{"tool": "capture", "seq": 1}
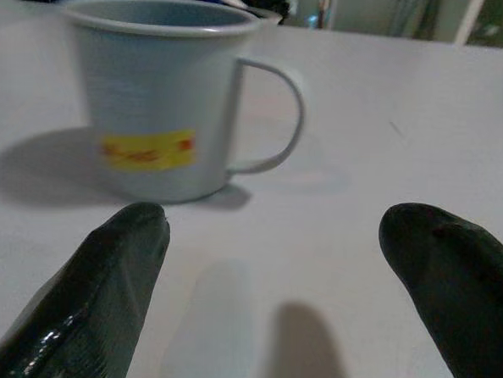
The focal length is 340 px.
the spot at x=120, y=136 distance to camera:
5.4 inches
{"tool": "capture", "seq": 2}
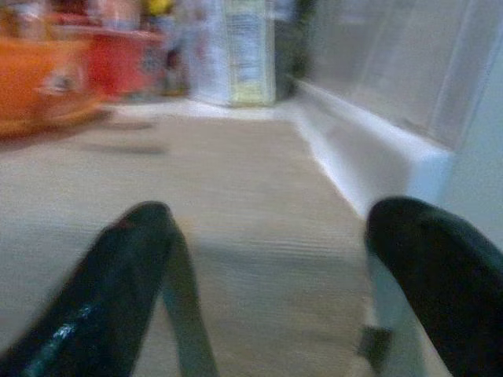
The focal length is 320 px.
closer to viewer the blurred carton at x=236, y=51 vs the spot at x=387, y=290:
the spot at x=387, y=290
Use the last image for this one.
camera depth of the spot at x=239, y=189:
5.3 inches
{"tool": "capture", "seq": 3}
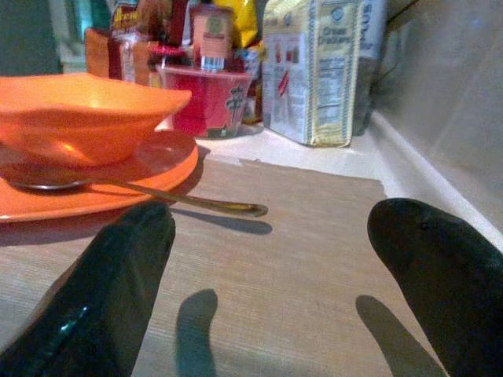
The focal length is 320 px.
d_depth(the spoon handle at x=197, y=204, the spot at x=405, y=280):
4.5 inches
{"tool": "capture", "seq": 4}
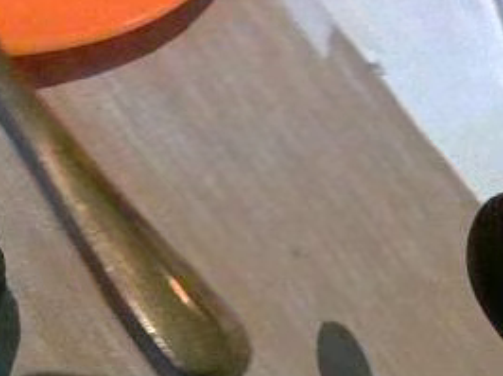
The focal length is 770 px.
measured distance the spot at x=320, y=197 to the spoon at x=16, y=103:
3.5 inches
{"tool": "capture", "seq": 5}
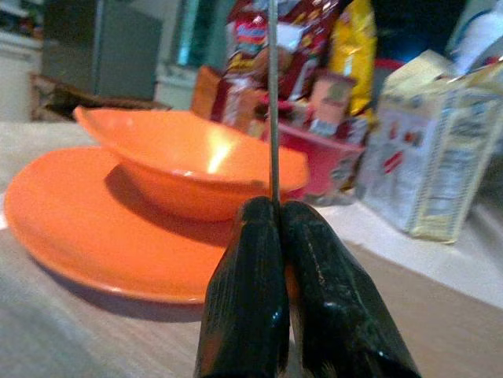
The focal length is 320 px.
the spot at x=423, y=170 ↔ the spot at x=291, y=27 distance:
11.6 inches
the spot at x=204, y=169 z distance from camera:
12.5 inches
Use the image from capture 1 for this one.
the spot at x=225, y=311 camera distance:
4.7 inches
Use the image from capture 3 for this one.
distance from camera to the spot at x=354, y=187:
11.6 inches
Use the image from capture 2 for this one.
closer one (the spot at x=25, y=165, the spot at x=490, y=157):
the spot at x=490, y=157
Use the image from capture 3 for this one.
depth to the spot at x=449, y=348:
2.8 inches
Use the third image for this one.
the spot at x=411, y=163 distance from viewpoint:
11.6 inches
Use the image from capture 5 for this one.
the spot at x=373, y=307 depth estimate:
2.3 inches
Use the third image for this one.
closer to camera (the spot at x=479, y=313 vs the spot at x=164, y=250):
the spot at x=479, y=313
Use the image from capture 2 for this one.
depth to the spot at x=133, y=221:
3.1 inches
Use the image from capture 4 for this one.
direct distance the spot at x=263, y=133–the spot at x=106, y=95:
1.9 inches
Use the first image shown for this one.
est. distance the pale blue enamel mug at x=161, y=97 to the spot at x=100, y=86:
0.9 inches
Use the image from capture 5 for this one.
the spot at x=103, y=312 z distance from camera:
5.9 inches
